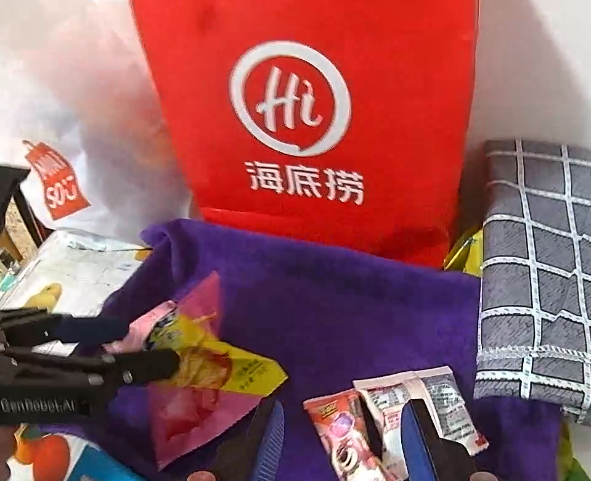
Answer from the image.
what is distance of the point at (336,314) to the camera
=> 28.7 centimeters.
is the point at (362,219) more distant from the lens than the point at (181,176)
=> No.
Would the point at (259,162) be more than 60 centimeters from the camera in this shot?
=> No.
